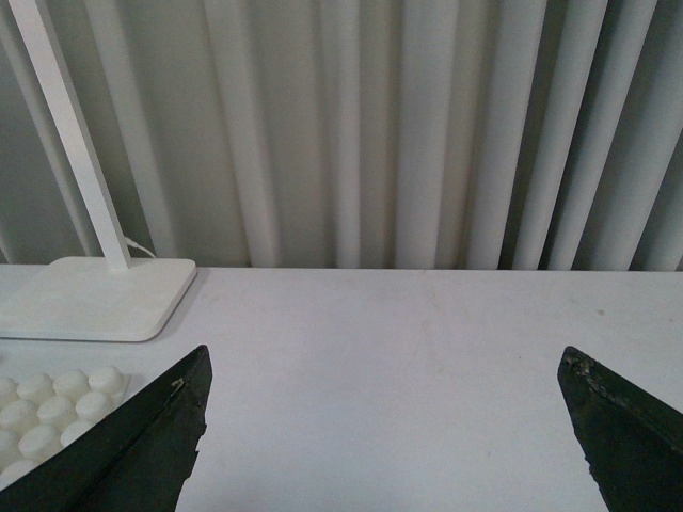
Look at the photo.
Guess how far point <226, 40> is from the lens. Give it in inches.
19.5in.

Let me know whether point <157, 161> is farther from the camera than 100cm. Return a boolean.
False

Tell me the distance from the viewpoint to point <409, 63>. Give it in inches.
19.7in.

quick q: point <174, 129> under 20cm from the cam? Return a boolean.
False

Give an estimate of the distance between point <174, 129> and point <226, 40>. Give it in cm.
15.1cm.

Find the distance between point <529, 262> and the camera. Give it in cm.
62.1cm.

